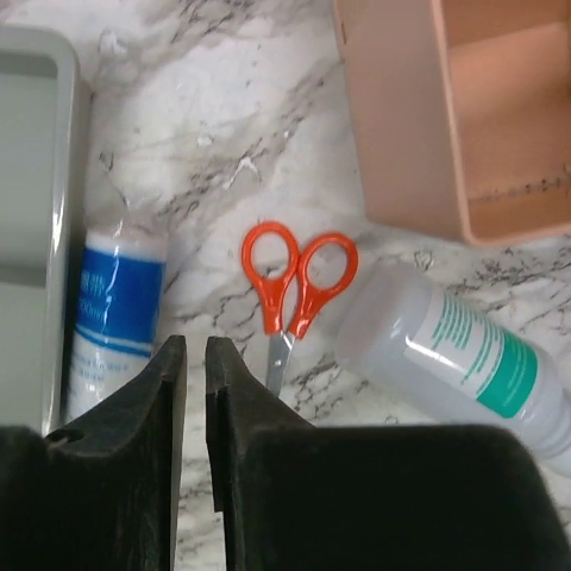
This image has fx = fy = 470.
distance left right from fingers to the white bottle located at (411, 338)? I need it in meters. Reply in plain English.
0.070 m to the right to line up with the white bottle located at (411, 338).
